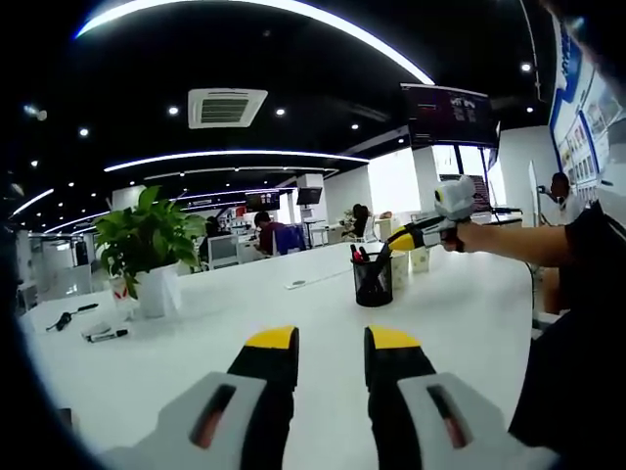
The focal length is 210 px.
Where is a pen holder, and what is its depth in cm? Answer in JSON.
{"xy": [373, 291], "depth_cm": 39.7}
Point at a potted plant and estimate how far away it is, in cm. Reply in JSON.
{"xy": [157, 222], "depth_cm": 37.8}
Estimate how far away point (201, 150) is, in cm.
323.2
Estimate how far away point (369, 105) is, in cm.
302.1
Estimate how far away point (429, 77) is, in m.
1.754
